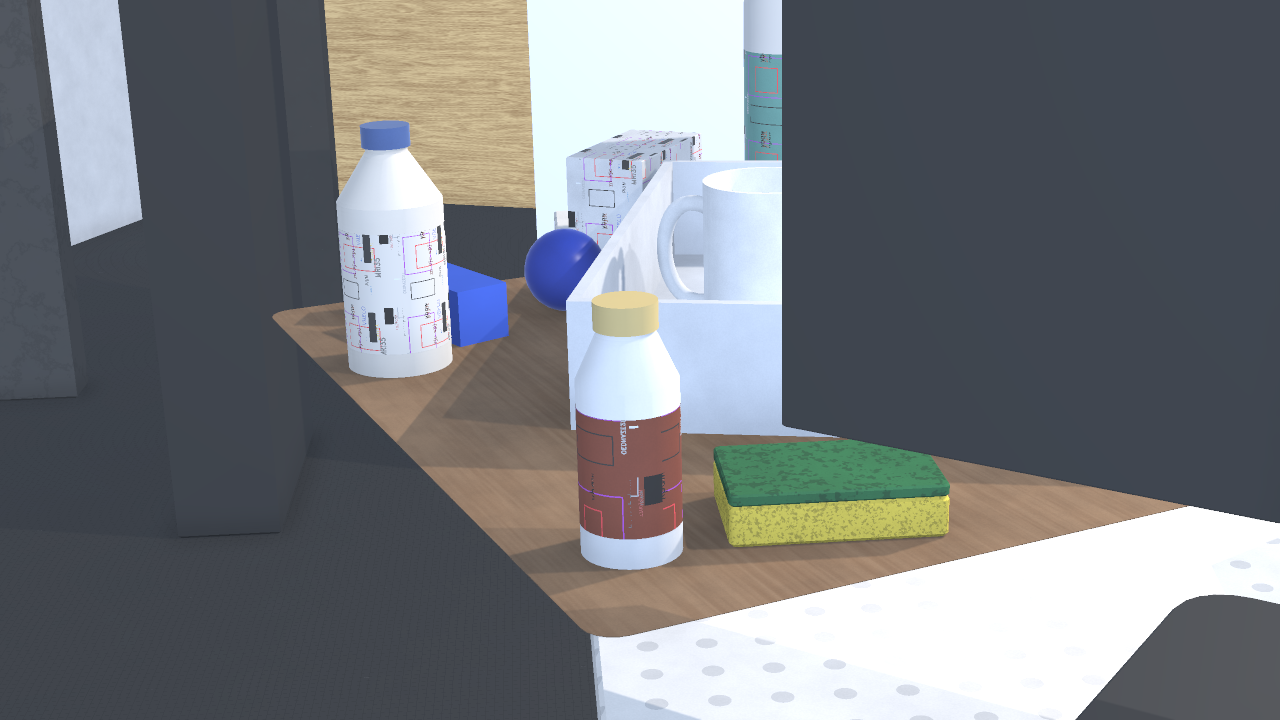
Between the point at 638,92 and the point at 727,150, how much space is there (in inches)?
5.93

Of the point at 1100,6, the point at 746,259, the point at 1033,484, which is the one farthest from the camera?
the point at 746,259

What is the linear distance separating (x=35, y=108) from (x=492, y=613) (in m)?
1.302

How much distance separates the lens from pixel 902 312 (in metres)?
0.695

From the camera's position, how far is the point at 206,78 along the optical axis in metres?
2.254

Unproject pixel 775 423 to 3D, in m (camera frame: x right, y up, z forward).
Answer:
(0.075, -0.035, 0.965)

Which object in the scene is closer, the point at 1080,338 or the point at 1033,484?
the point at 1080,338

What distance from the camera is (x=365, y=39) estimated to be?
4.428 m

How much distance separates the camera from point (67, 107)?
4.095 metres

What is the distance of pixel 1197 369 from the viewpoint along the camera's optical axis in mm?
632

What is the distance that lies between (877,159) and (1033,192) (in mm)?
65

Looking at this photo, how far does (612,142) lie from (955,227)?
2.470 ft

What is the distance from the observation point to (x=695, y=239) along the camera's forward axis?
1347 millimetres

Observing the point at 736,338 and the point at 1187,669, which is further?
the point at 736,338

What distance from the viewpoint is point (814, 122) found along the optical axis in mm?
695

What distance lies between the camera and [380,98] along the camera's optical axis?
4463mm

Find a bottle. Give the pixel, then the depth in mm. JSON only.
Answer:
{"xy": [393, 260], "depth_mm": 1061}

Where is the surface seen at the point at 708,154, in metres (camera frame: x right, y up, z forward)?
(0.097, 0.290, 2.472)
